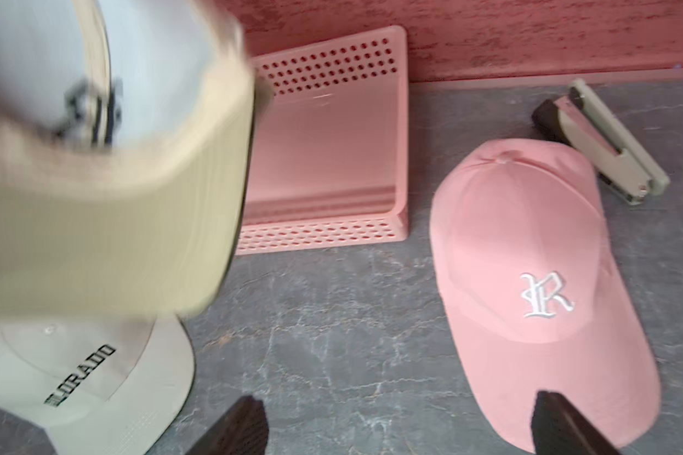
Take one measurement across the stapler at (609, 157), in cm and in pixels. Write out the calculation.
True size: about 13.9 cm
Endpoints: (556, 98), (645, 197)
Apparent size = sqrt((645 - 556)^2 + (197 - 98)^2) = 133 px
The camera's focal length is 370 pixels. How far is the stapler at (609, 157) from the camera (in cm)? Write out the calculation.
Depth = focal length * true size / apparent size = 370 * 13.9 / 133 = 38.7 cm
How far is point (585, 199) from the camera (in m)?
0.322
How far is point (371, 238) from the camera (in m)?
0.419
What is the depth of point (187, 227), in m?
0.193
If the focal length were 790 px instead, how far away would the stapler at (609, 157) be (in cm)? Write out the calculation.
Depth = focal length * true size / apparent size = 790 * 13.9 / 133 = 82.6 cm
